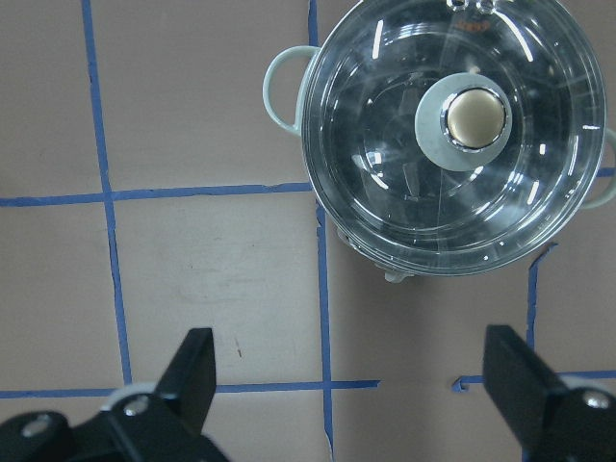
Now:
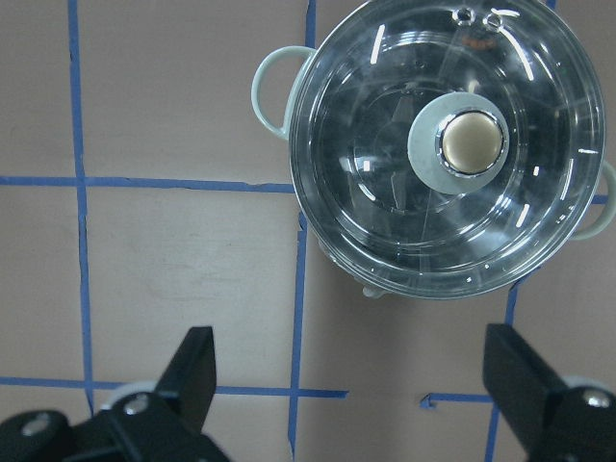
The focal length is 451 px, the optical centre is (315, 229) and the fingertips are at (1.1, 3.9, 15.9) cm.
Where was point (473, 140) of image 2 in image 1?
[476, 115]
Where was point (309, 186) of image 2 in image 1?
[324, 177]
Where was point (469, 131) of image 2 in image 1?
[472, 107]
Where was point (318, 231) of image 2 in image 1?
[335, 218]
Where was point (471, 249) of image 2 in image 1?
[486, 228]
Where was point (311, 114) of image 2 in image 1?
[321, 108]
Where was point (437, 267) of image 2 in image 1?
[454, 246]
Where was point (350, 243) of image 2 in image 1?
[368, 229]
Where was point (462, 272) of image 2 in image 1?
[478, 249]
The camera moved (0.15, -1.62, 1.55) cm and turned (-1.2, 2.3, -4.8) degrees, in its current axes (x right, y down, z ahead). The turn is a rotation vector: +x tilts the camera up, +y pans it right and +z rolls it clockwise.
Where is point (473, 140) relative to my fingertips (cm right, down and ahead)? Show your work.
In image 1: (476, 115)
Lens distortion: small
Corrected for the turn = (476, 115) rotated by (1.2, -2.3, 4.8) degrees = (466, 120)
Shift in y = 120 - 140 = -20 px
Pixels from centre = 120 - 229 = -109 px
Depth = (focal length · move down - pixels from centre · move ahead) / shift = (451 · (-1.62) - (-109) · 1.55) / (-20) = (-730.62 - (-168.95)) / (-20) = -561.67 / (-20) = 28.1 cm
Right of the camera = (x - centre x) · depth / focal length = (473 - 315) · 28.1 / 451 = 9.8 cm
Down from the camera = (y - centre y) · depth / focal length = (140 - 229) · 28.1 / 451 = -5.5 cm
Offset = (right, down, depth) - fingertips = (9.8, -5.5, 28.1) - (1.1, 3.9, 15.9) = (8.7, -9.4, 12.2) cm
Between the fingers? no
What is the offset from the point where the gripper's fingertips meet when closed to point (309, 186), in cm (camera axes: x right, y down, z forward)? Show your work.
In image 1: (324, 177)
Lens distortion: small
Corrected for the turn = (324, 177) rotated by (1.2, -2.3, 4.8) degrees = (311, 168)
Shift in y = 168 - 186 = -18 px
Pixels from centre = 168 - 229 = -61 px
Depth = (focal length · move down - pixels from centre · move ahead) / shift = (451 · (-1.62) - (-61) · 1.55) / (-18) = (-730.62 - (-94.55)) / (-18) = -636.07 / (-18) = 35.3 cm
Right of the camera = (x - centre x) · depth / focal length = (309 - 315) · 35.3 / 451 = -0.5 cm
Down from the camera = (y - centre y) · depth / focal length = (186 - 229) · 35.3 / 451 = -3.4 cm
Offset = (right, down, depth) - fingertips = (-0.5, -3.4, 35.3) - (1.1, 3.9, 15.9) = (-1.6, -7.3, 19.4) cm
Between the fingers? no
